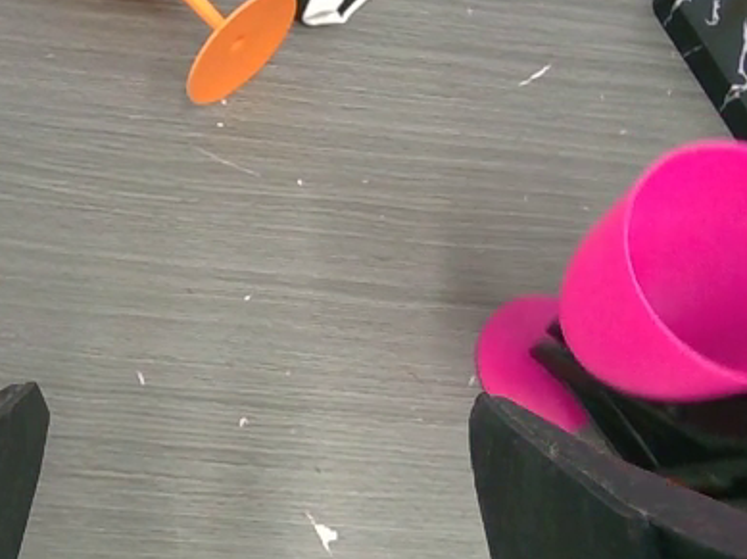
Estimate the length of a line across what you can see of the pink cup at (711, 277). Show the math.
True span ~ 8.7 cm
Edge pixels: (689, 144), (731, 394)
Span in pixels = sqrt((731 - 689)**2 + (394 - 144)**2) = 254 px
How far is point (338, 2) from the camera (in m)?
0.427
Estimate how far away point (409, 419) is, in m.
0.392
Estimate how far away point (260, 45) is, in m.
0.409
